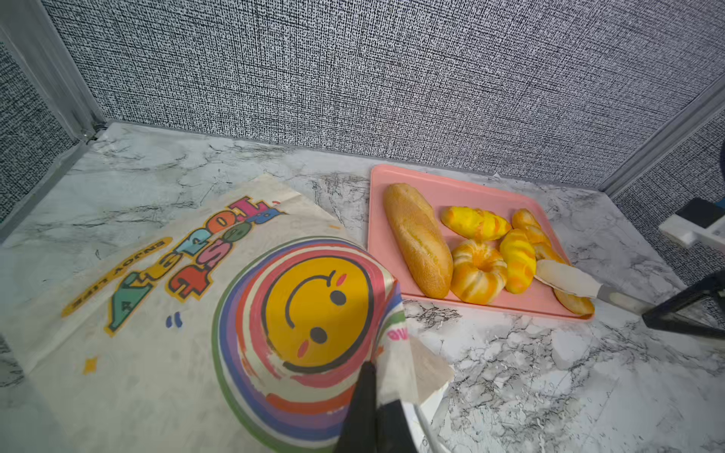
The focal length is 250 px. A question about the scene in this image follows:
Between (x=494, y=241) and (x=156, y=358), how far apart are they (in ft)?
1.516

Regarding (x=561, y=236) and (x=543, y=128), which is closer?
(x=561, y=236)

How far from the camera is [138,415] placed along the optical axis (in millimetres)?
107

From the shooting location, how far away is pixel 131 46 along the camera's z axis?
386 mm

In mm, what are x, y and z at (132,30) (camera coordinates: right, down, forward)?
(-355, -279, 373)

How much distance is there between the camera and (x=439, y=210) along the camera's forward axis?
1.584ft

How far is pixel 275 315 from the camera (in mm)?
124

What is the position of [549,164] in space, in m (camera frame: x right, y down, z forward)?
(0.452, -0.164, 0.644)

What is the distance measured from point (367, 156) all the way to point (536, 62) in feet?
1.173

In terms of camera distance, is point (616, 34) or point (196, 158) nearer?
point (196, 158)

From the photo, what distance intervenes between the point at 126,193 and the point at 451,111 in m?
0.564

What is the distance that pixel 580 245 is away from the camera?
1.717ft

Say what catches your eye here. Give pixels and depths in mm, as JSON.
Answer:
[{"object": "pink tray", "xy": [470, 191], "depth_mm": 545}, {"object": "paper bag", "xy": [149, 364], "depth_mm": 118}]

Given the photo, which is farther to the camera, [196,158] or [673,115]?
[673,115]

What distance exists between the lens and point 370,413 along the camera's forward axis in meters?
0.067

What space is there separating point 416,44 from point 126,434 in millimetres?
528

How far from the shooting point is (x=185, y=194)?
0.372 metres

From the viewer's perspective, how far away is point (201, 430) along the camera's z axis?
0.330ft
